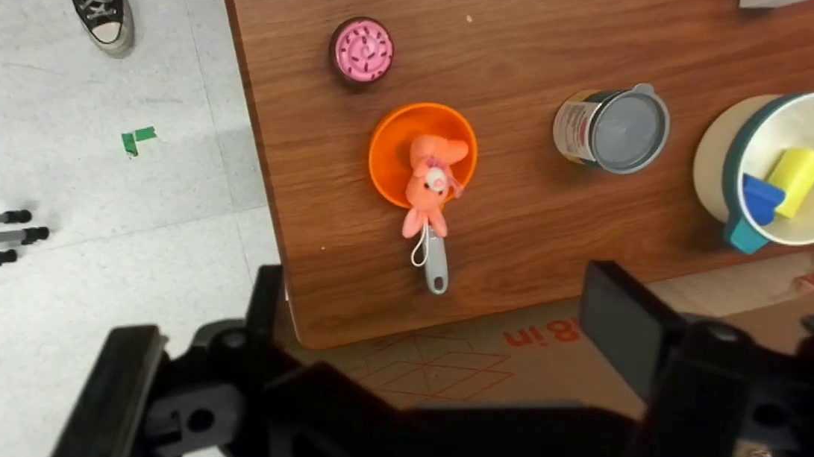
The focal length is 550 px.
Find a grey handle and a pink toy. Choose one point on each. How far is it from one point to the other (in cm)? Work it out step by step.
Grey handle: pixel (436, 265), depth ≈ 46.7 cm
Pink toy: pixel (439, 151), depth ≈ 43.6 cm
Offset across the image ≈ 9.4 cm
Depth offset = 46.7 - 43.6 = 3.1 cm
Total distance = sqrt(offset across the image^2 + depth offset^2) = sqrt(9.4^2 + 3.1^2) = 9.9 cm
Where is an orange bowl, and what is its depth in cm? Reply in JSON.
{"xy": [425, 118], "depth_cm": 45.0}
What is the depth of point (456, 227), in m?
0.491
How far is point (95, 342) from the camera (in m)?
1.265
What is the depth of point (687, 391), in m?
0.090
